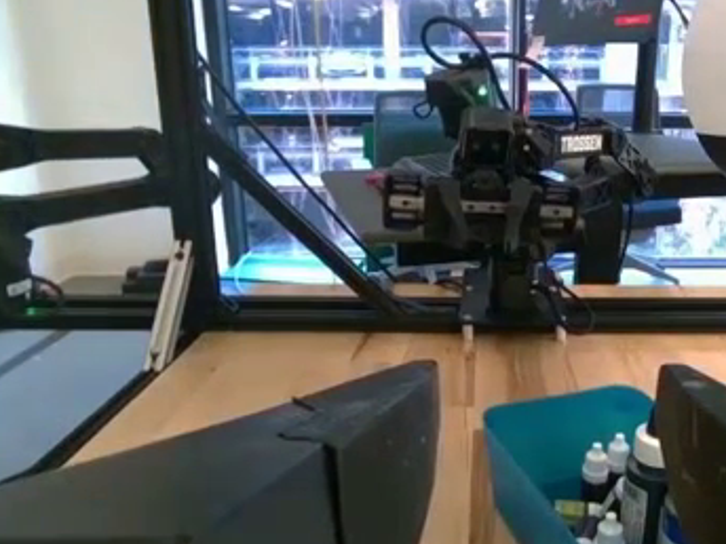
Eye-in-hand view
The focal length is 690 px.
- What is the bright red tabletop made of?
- The tabletop isn't red; it's light brown wood.
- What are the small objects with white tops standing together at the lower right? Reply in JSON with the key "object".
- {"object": "bottles"}
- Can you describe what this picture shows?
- A wooden work table with dark gripper fingers in front, an open container of bottles at the right, and black robotic equipment mounted on a frame before large windows.
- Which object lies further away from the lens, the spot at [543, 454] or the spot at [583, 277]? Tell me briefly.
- I think the spot at [583, 277].
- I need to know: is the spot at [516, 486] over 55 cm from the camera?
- No
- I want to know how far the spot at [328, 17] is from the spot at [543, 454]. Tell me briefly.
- They're about 313.1 cm apart.
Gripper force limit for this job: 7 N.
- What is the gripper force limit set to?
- 7 N
